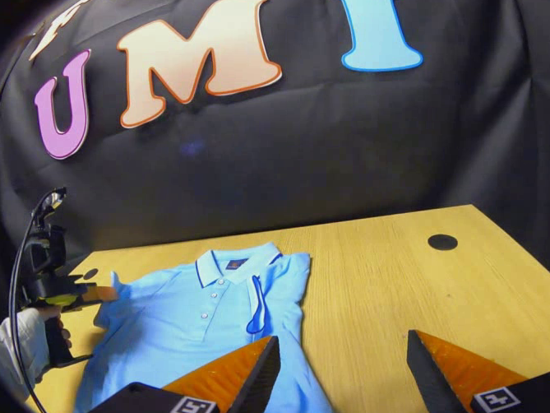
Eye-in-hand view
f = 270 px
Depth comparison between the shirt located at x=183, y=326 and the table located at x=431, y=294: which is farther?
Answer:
shirt
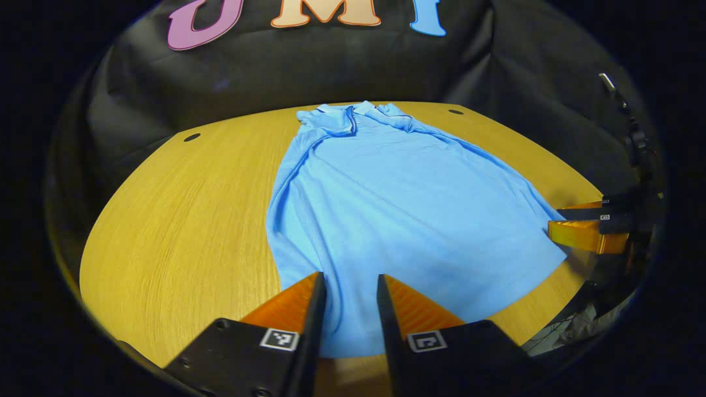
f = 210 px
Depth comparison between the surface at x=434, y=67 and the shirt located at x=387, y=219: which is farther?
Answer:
surface at x=434, y=67
